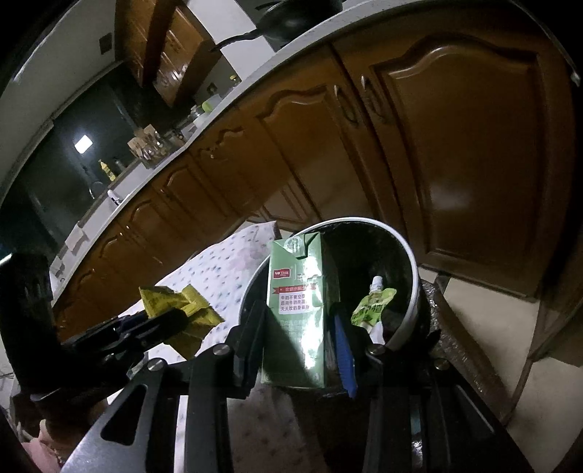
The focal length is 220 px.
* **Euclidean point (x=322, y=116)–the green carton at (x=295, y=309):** 53.0 cm.
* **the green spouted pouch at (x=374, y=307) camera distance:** 26.9 cm.
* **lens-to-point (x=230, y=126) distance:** 79.2 cm.
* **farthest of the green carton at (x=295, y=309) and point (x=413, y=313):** Point (x=413, y=313).
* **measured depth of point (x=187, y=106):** 170.2 cm.
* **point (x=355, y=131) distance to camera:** 46.7 cm.
